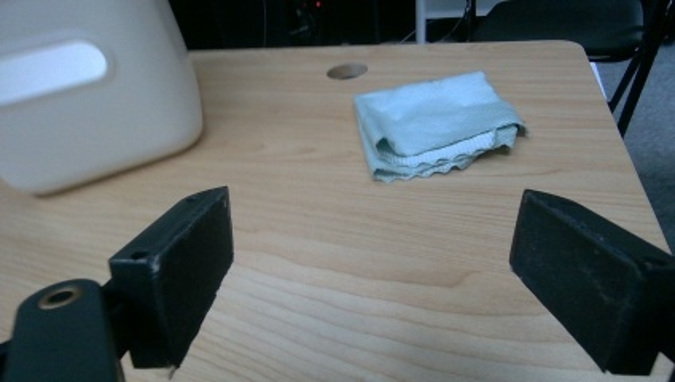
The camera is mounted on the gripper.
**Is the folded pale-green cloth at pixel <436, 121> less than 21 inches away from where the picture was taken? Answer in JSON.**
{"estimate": true}

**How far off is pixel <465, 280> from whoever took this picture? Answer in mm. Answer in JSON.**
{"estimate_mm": 180}

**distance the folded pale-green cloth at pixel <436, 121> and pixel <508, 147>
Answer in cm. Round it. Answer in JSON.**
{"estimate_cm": 6}

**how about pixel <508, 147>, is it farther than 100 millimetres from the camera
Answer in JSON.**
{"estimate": true}

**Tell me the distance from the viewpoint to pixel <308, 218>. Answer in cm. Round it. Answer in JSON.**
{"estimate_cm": 23}

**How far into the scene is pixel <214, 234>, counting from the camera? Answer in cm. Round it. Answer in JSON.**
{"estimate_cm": 8}

